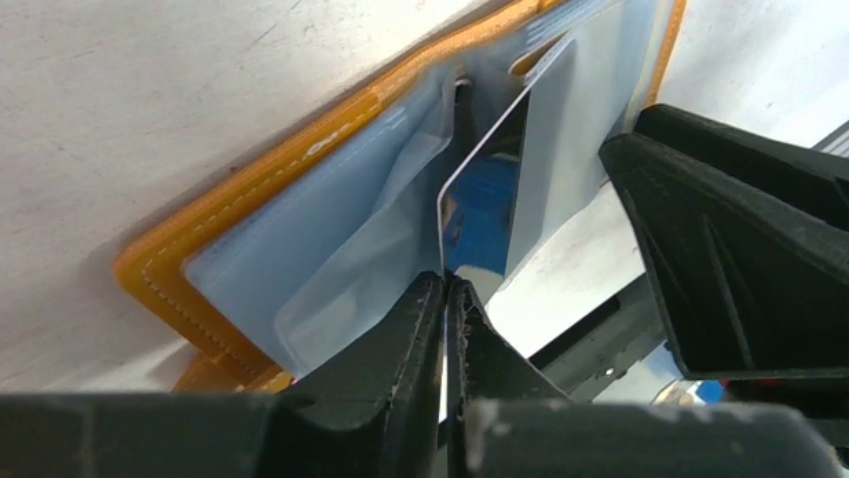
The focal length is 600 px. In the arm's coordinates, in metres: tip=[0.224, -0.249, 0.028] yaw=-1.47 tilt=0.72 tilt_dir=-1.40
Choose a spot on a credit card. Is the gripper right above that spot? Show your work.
Credit card: pixel (480, 216)
Going straight down, the gripper lands at: (427, 270)
Offset right in the picture ≈ 0.019 m
Offset up in the picture ≈ 0.006 m
Picture right, in the arm's axes = (cos(yaw), sin(yaw)) = (cos(-1.47), sin(-1.47)) = (0.101, -0.995)
Picture up, in the arm's axes = (-sin(yaw), cos(yaw)) = (0.995, 0.101)
Move = offset right × picture right + offset up × picture up = 0.019 × (0.101, -0.995) + 0.006 × (0.995, 0.101) = (0.008, -0.018) m
New position = tip + move = (0.224, -0.249) + (0.008, -0.018) = (0.232, -0.267) m
Length of the move = √(0.008² + (-0.018)²) = 0.01970 m
Lined up (within 0.02 m)? 0.01970 < 0.02, so yes
